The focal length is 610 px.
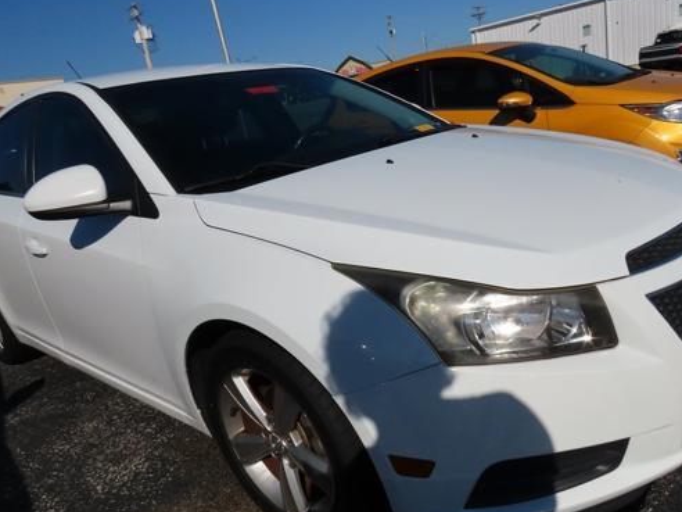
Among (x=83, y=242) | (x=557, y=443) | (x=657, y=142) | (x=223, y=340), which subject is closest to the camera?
(x=557, y=443)

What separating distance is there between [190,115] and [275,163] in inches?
18.2

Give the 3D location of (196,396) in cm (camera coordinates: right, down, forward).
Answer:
(-49, 48, 207)

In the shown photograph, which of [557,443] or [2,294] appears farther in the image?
[2,294]

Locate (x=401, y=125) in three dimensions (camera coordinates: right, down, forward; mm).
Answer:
(284, -608, 2849)

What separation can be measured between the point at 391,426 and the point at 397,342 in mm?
217

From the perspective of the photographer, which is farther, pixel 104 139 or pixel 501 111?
pixel 501 111

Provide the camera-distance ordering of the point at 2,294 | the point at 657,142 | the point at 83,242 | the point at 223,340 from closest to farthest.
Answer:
the point at 223,340
the point at 83,242
the point at 2,294
the point at 657,142

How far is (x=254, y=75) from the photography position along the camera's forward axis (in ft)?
9.68

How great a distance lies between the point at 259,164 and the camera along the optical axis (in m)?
2.27

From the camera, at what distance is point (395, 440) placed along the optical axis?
149 centimetres

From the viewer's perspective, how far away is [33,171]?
289 centimetres

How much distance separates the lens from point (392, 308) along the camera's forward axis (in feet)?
4.83

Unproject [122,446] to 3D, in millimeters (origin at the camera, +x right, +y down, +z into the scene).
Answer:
(-966, 843, 2712)

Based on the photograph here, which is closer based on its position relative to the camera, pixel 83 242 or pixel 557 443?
pixel 557 443

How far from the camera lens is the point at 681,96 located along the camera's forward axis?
13.8 feet

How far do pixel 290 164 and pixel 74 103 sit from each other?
1051mm

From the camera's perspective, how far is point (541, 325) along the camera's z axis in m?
1.43

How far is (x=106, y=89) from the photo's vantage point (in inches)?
102

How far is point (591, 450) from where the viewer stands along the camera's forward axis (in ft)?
4.73

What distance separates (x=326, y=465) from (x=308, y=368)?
324mm

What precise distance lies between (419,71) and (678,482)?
14.2 feet

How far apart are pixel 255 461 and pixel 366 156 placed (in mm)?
1170
